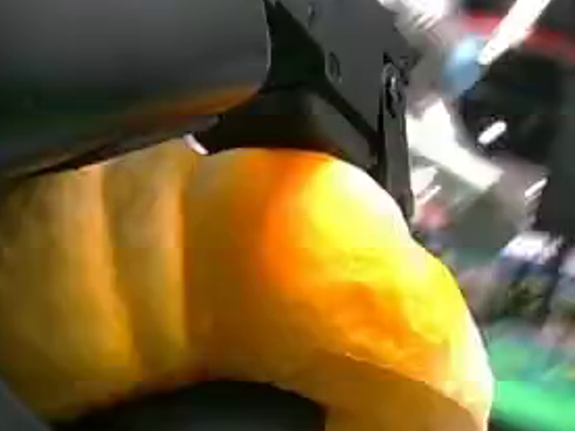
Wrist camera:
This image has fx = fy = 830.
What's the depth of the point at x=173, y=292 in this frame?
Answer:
In this image, the depth of the point at x=173, y=292 is roughly 10.7 cm.
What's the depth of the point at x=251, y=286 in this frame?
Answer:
In this image, the depth of the point at x=251, y=286 is roughly 10.8 cm.
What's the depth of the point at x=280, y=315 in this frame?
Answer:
In this image, the depth of the point at x=280, y=315 is roughly 10.8 cm.
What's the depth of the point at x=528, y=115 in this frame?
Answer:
In this image, the depth of the point at x=528, y=115 is roughly 506.0 cm.
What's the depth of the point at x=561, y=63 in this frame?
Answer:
In this image, the depth of the point at x=561, y=63 is roughly 503.4 cm.
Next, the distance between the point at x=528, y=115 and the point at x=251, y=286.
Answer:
The actual distance between the point at x=528, y=115 and the point at x=251, y=286 is close to 519.6 cm.
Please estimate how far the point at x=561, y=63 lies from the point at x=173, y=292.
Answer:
The point at x=561, y=63 and the point at x=173, y=292 sit about 527.3 cm from each other.
